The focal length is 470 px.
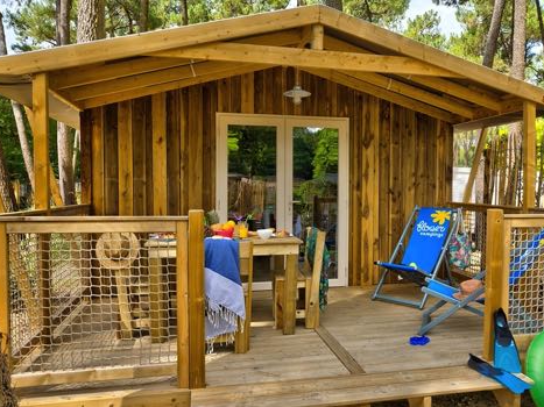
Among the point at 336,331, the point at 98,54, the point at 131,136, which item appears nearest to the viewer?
the point at 98,54

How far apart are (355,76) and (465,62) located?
4.96 feet

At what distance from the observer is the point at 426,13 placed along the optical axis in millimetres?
15890

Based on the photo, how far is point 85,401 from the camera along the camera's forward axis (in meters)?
2.68

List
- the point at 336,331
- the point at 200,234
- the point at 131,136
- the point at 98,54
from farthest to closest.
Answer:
the point at 131,136
the point at 336,331
the point at 98,54
the point at 200,234

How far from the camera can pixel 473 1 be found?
13509mm

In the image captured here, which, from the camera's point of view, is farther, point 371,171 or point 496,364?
point 371,171

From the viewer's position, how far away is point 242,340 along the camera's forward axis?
3538mm

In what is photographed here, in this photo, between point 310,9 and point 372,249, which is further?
point 372,249

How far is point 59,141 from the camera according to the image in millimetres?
8360

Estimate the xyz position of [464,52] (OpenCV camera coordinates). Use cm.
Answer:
(659, -518, 1561)

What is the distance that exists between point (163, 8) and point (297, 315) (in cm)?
1367

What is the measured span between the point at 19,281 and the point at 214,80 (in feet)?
9.95

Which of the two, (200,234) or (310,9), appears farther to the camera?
(310,9)

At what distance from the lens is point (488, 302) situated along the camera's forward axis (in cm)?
305

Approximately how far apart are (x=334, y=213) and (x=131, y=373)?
341 centimetres

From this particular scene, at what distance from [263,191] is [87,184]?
1900 millimetres

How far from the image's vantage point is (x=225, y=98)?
5355mm

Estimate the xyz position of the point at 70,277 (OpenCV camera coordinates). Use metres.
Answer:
(-1.77, 0.65, 4.27)

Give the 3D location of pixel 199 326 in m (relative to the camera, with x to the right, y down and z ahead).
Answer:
(-0.42, 0.73, 2.81)

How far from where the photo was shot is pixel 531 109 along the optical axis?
13.3ft

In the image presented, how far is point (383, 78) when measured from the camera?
5.06 metres

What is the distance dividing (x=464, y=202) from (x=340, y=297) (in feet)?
6.49
